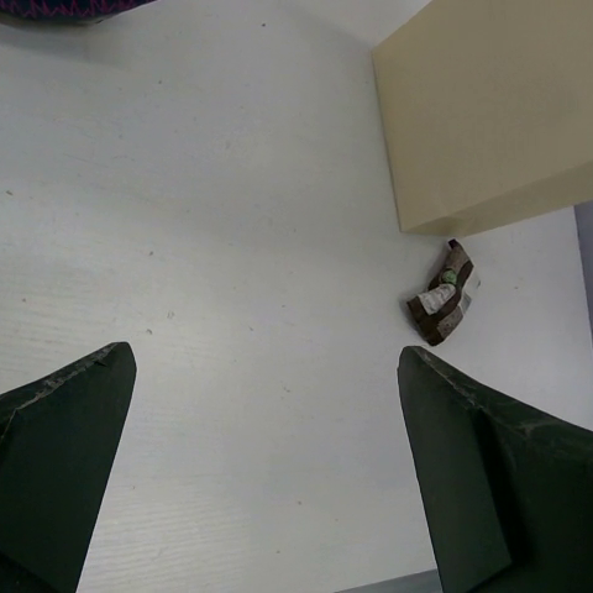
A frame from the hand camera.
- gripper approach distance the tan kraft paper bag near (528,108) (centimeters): 28.9
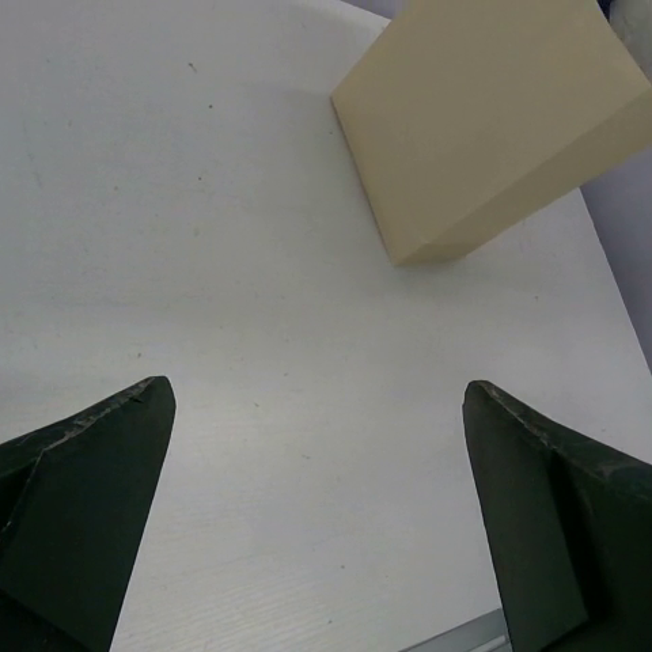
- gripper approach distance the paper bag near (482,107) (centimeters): 33.1
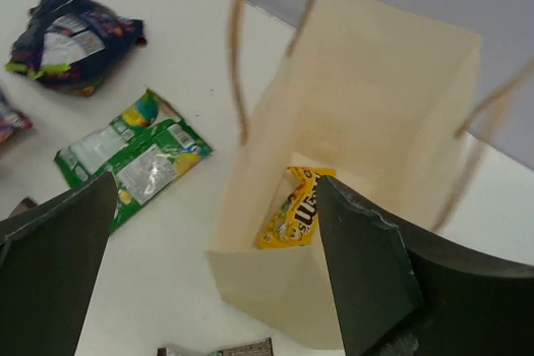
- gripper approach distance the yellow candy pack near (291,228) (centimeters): 12.5
